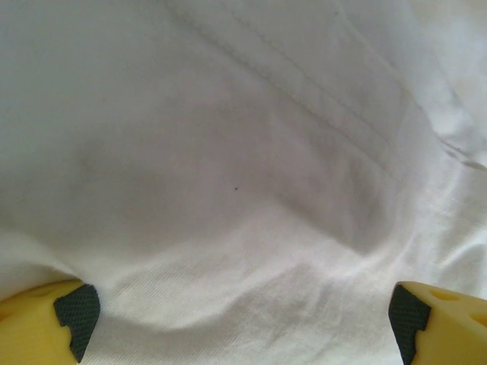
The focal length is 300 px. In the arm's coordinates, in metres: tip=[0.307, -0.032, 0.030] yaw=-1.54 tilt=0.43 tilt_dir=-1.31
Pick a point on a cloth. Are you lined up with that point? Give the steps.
Cloth: pixel (240, 166)
Going straight down, the gripper lands at: (219, 261)
Gap right in the picture ~ 0.008 m
Gap up in the picture ~ 0.036 m
Picture right, in the arm's axes = (cos(yaw), sin(yaw)) = (cos(-1.54), sin(-1.54)) = (0.031, -1.000)
Picture up, in the arm's axes = (-sin(yaw), cos(yaw)) = (1.000, 0.031)
Move = gap right * picture right + gap up * picture up = 0.008 * (0.031, -1.000) + 0.036 * (1.000, 0.031) = (0.036, -0.007) m
New position = tip + move = (0.307, -0.032) + (0.036, -0.007) = (0.343, -0.039) m
Distance to move = sqrt(0.036**2 + (-0.007)**2) = 0.037 m
Lined up (within 0.02 m)? 0.037 >= 0.02, so no
